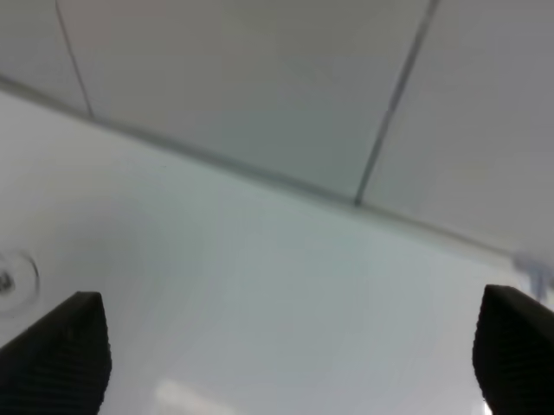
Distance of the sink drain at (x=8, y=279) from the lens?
around 609 mm
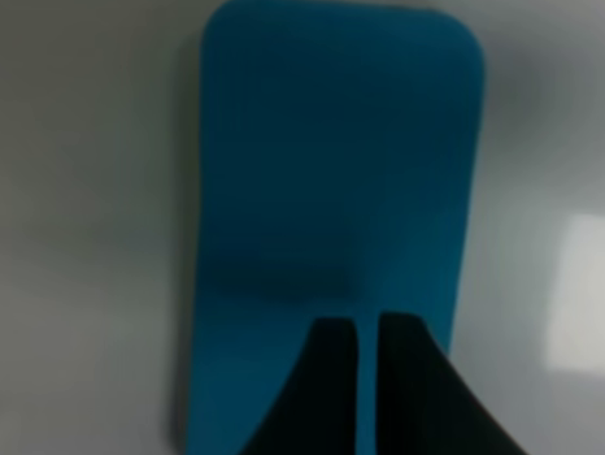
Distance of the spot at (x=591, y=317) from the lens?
around 169 mm
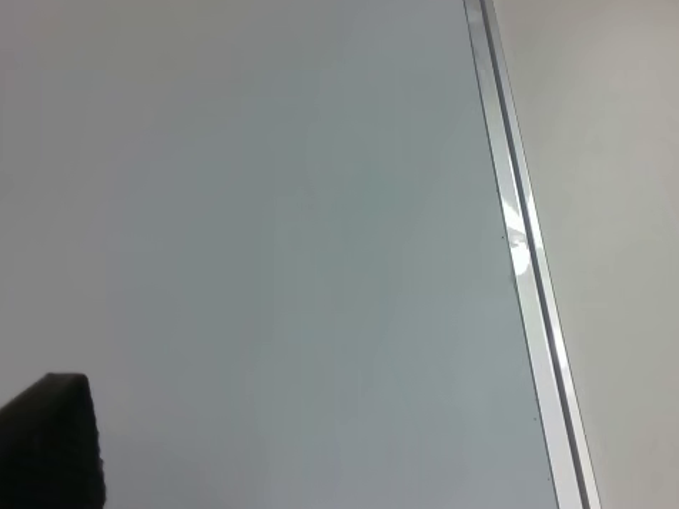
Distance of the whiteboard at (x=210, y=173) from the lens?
around 432 mm
